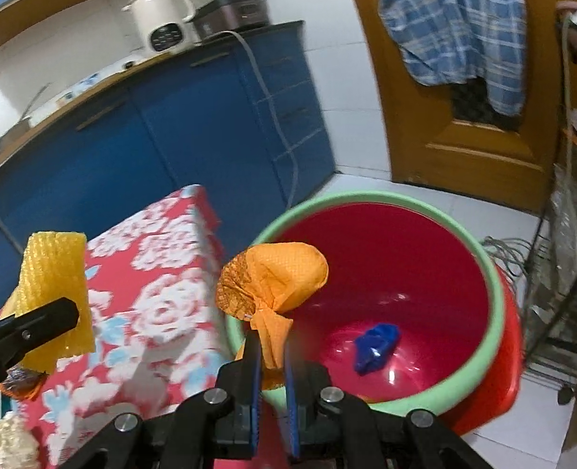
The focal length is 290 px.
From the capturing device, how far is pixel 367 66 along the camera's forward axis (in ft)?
3.246

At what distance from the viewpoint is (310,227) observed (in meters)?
0.331

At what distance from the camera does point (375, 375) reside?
1.276 ft

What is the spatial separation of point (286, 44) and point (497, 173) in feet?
3.160

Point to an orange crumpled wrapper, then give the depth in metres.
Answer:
[274, 277], 0.128 metres

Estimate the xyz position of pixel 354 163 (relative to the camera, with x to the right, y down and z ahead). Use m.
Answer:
(0.324, -0.347, 1.366)

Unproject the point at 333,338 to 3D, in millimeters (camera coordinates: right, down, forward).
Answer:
(74, 166, 443)

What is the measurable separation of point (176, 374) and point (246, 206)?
88.9 centimetres

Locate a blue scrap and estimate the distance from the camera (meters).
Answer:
(375,339), 0.412 meters

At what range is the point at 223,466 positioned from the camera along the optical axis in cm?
12.5

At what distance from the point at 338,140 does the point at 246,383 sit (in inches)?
53.76

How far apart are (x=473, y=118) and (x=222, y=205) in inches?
37.94

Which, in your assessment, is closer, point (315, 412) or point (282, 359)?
point (315, 412)

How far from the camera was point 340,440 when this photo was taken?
0.195 feet

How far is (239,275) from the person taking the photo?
138 mm

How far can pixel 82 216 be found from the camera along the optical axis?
0.608 metres

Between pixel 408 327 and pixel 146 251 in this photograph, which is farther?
pixel 408 327

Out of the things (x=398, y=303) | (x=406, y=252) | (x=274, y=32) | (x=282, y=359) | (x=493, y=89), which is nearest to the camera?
(x=282, y=359)

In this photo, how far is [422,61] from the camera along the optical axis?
0.796 metres
